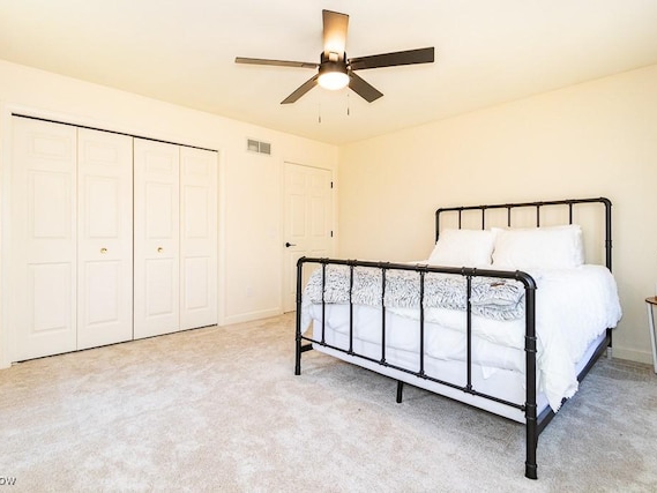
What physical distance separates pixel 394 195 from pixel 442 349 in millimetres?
3034

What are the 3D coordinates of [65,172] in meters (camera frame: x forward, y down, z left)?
(3.03, -0.65, 2.31)

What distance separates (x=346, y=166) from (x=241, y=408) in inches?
153

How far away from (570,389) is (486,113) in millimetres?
3064

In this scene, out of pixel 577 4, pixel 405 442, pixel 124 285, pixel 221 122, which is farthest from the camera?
pixel 221 122

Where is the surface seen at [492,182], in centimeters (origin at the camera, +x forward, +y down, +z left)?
(377, -67, -173)

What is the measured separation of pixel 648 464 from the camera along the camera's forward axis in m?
1.60

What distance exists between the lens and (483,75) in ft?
9.87

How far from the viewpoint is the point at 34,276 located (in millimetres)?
2896

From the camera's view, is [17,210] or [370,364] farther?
[17,210]

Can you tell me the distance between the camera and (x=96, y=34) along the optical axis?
2.39 m

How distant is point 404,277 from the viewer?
82.8 inches

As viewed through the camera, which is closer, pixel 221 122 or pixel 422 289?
pixel 422 289

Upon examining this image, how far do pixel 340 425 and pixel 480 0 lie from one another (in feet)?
8.38

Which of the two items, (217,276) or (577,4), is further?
(217,276)

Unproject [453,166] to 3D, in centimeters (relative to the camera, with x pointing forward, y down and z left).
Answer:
(407, -91, -143)

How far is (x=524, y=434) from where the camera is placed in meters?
1.86

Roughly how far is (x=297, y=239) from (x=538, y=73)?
3181 millimetres

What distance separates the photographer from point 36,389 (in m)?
2.31

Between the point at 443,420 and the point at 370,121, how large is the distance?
332 cm

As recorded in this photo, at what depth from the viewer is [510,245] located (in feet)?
10.1

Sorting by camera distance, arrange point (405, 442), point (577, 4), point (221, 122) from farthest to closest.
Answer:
point (221, 122) → point (577, 4) → point (405, 442)

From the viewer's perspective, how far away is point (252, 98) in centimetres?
350
